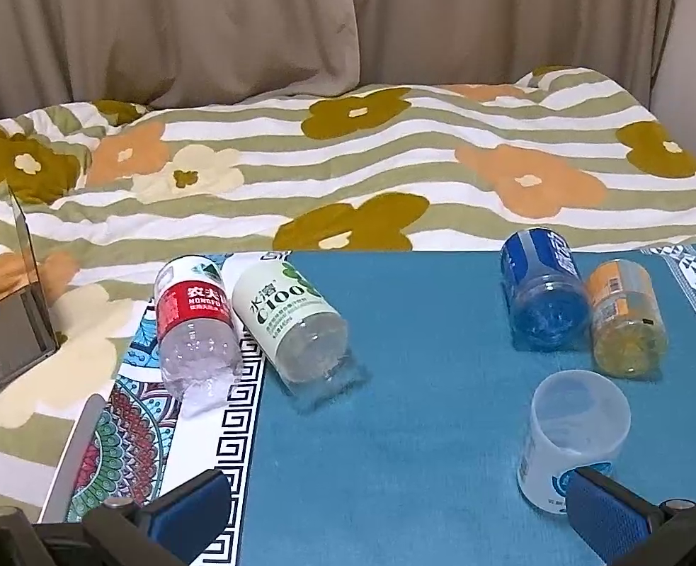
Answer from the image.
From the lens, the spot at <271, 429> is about 14 in away.
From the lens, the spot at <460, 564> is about 11 in away.
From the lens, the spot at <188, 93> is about 61 in away.
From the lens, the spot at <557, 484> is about 10 in away.
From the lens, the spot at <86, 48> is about 54 in away.
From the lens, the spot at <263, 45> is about 55 in away.
